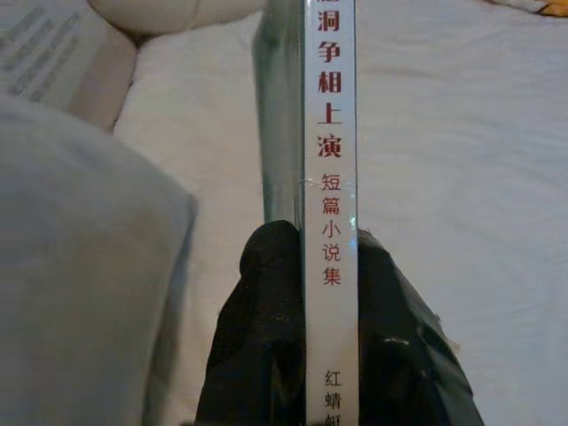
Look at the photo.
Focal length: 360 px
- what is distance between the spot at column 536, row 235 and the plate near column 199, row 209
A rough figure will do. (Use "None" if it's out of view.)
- None
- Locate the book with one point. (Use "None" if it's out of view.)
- column 330, row 134
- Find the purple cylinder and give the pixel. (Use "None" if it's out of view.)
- None
